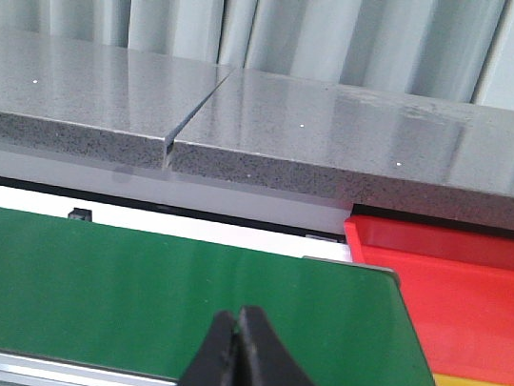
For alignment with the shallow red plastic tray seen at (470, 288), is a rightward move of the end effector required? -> yes
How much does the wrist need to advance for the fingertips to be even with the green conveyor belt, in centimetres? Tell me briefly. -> About 16.3 cm, forward only.
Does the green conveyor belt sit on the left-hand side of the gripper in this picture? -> yes
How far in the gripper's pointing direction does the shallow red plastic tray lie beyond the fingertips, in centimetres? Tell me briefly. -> About 33.3 cm, forward only.
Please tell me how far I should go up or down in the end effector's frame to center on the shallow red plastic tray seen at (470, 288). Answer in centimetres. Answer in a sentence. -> The gripper should go 17.0 cm down.
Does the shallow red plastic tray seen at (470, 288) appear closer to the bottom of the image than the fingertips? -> No.
